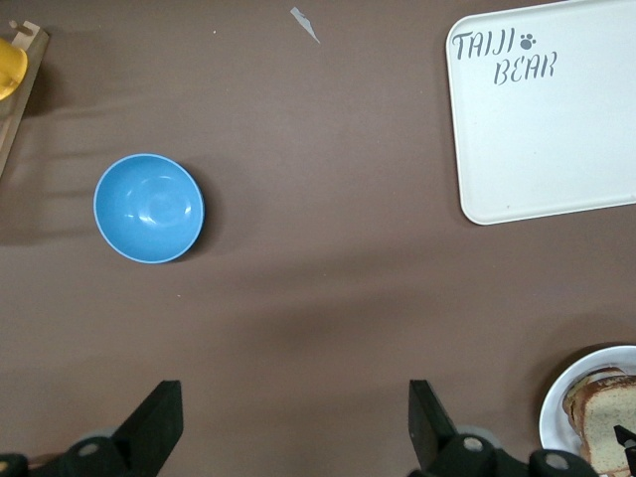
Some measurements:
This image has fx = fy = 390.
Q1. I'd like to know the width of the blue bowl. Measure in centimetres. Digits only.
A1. 13.1

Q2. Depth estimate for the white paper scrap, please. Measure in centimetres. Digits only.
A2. 48.4

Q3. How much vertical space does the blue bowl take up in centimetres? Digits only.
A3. 4.3

